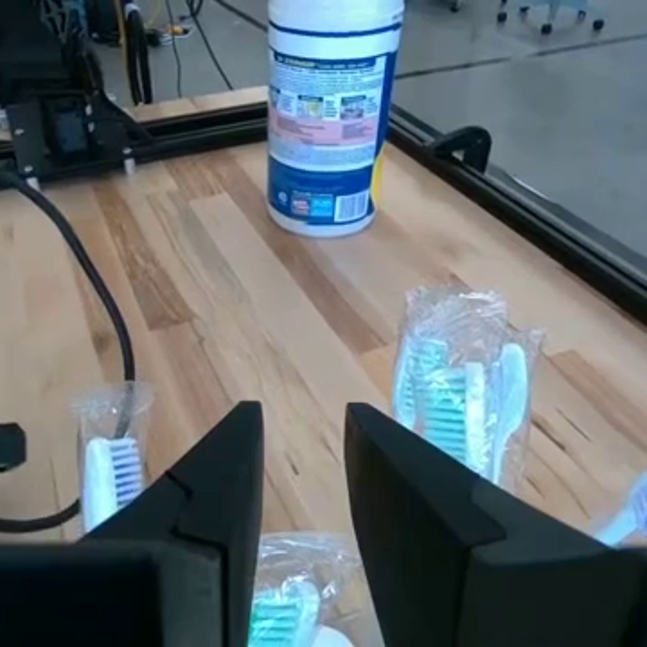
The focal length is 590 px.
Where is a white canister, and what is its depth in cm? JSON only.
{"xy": [333, 36], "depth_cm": 43.6}
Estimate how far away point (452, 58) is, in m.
3.725
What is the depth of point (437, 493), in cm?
7.0
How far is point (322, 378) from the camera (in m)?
0.416
